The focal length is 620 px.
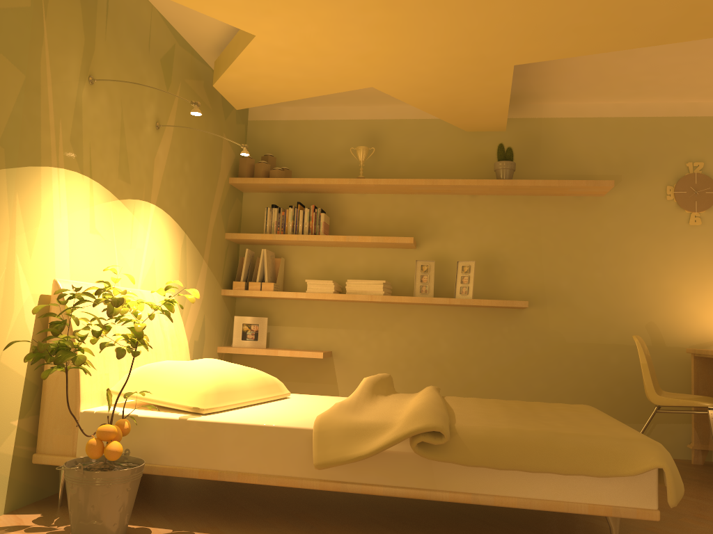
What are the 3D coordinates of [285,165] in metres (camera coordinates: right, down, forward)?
(-0.54, -0.77, 4.66)

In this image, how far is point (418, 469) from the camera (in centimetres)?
215

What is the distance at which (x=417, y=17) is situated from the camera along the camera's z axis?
278 cm

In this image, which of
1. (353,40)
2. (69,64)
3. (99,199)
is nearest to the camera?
(69,64)

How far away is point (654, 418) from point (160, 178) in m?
3.45

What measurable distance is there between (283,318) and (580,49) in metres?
2.66

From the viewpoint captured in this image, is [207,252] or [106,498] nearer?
[106,498]

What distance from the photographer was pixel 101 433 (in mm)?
2014

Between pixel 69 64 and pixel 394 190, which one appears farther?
pixel 394 190

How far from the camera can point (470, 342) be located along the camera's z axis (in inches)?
170

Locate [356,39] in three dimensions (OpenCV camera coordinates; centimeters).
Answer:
(0, -111, 301)

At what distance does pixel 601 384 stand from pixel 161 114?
3.25 metres

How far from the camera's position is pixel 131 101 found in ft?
10.1

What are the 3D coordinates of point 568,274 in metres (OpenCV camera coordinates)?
(1.46, 0.06, 4.25)

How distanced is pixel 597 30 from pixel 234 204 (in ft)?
8.87

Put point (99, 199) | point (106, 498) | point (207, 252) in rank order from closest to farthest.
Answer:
point (106, 498) < point (99, 199) < point (207, 252)

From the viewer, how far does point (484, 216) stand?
438cm

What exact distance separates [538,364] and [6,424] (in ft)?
10.5

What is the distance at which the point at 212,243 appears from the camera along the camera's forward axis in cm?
414

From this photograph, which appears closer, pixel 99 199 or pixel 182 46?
pixel 99 199

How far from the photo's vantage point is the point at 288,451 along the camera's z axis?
2235mm

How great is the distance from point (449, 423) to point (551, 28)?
6.08ft

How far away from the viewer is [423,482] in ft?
7.04
